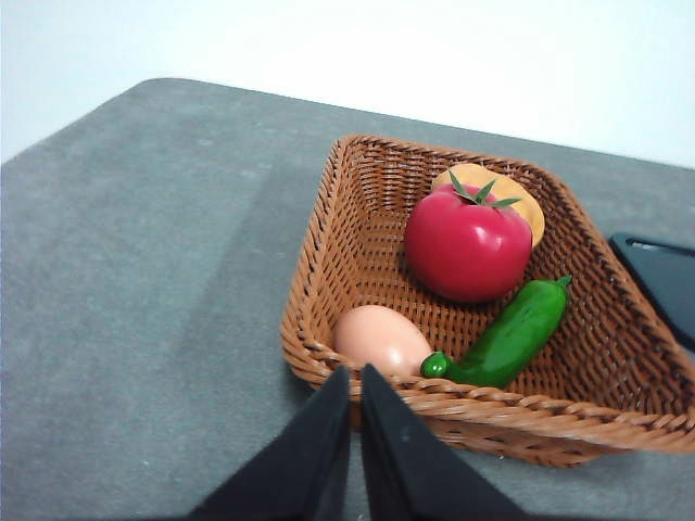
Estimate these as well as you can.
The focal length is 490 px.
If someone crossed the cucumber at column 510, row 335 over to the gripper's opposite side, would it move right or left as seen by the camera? left
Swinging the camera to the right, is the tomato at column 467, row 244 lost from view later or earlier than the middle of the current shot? later
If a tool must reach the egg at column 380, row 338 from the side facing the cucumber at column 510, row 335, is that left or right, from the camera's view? right
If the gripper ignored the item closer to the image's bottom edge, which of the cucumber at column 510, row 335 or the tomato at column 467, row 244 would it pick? the tomato
